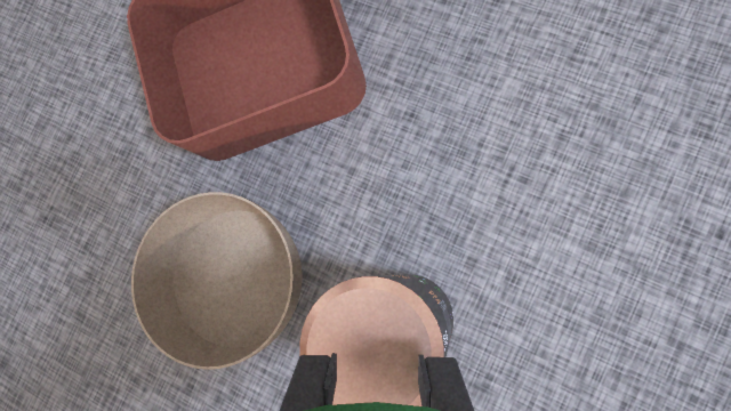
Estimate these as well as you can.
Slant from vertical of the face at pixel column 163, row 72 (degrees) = 0 deg
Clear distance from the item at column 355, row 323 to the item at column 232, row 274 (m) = 0.038 m
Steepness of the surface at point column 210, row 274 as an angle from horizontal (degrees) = 0 deg
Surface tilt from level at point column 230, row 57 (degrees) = 0 deg
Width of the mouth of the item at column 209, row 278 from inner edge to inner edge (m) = 0.100 m
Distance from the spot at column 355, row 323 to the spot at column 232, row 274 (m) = 0.170 m
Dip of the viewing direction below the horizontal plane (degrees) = 76 deg
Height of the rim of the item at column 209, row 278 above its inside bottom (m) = 0.034 m
